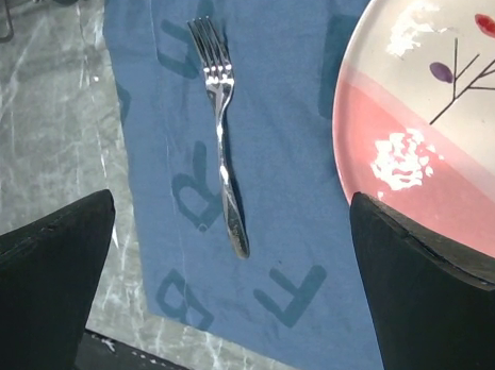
Input: If the hand sits mid-frame, which side of it, left or right, has more room to spare because of the pink-and-cream plate near [455, 106]?
Output: left
Input: With pixel x increasing to the right, is the pink-and-cream plate near [455, 106]'s x-coordinate minus the image centre's x negative or positive?
Output: positive
